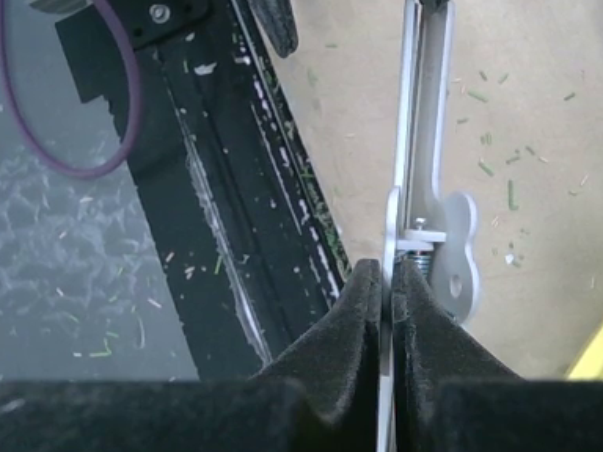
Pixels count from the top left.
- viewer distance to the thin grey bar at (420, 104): 153 millimeters
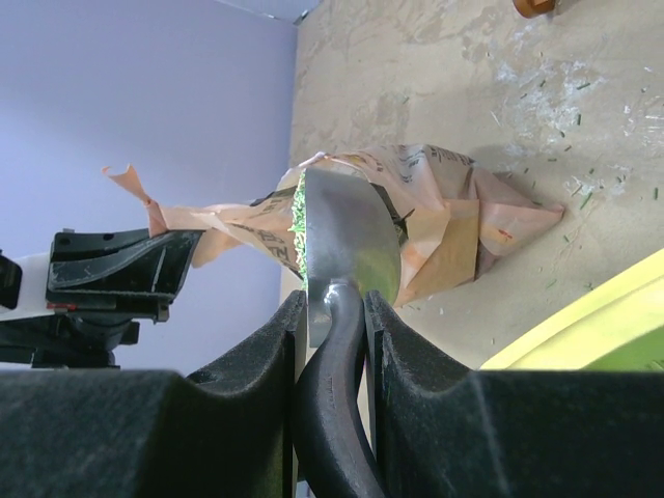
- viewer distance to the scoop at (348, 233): 161 millimeters
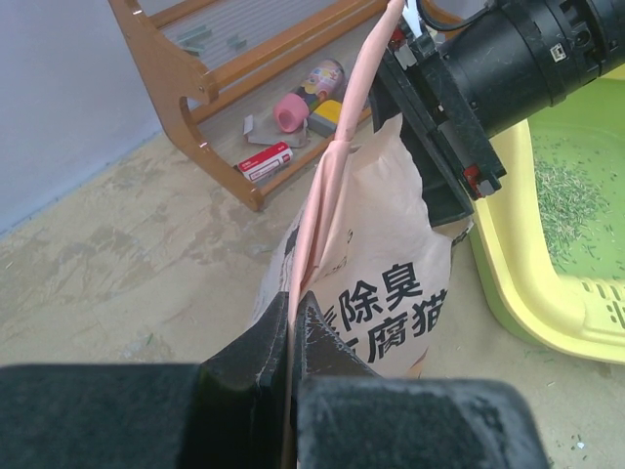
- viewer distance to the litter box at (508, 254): 335 millimeters
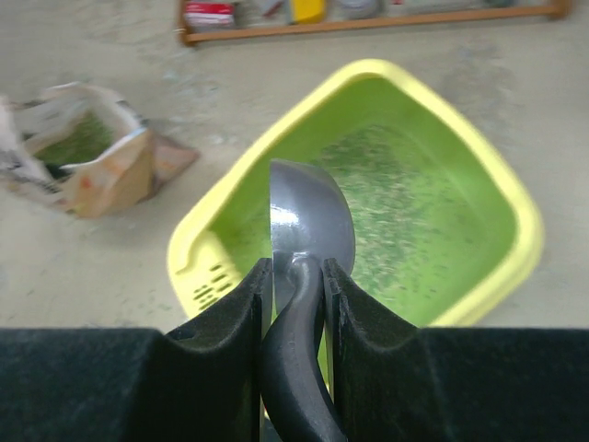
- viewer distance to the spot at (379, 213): 448 millimeters
